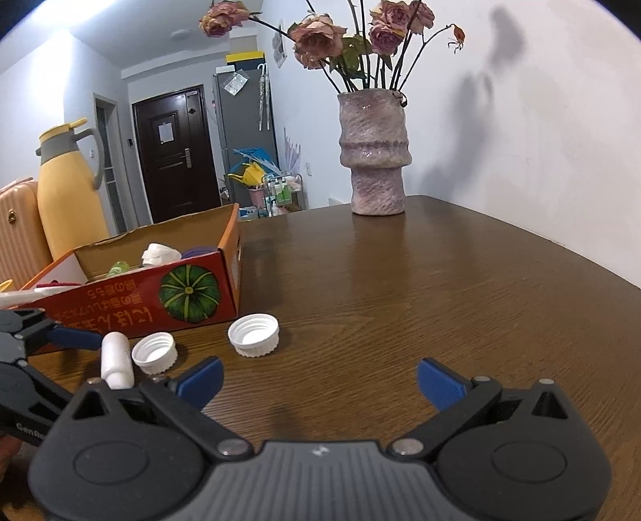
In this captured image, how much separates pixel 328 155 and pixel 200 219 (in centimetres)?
115.5

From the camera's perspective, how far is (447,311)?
251 mm

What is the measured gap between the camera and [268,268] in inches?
14.74

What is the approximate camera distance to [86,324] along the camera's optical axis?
0.236m

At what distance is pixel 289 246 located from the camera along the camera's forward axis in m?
0.442

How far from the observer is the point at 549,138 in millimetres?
319

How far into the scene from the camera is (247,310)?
0.947ft

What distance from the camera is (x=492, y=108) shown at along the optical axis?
410 mm

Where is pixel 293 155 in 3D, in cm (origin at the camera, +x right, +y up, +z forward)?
(-21.0, 101.2, 208.3)

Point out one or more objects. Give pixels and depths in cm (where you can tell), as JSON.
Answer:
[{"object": "pinkish ceramic vase", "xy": [374, 154], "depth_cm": 47.4}, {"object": "yellow thermos jug", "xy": [67, 188]}, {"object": "suitcase", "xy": [17, 228]}, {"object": "bottle", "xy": [116, 360], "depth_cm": 18.7}]

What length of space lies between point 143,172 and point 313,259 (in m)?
4.683

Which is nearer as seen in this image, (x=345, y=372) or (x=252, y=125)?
(x=345, y=372)

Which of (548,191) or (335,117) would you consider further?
(335,117)

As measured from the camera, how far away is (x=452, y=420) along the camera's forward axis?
65 mm

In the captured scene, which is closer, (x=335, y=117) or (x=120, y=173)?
(x=335, y=117)

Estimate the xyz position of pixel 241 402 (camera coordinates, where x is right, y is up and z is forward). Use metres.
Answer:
(-0.053, -0.075, 0.184)

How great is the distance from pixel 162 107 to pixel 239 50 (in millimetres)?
1638

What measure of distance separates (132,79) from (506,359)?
207.53 inches
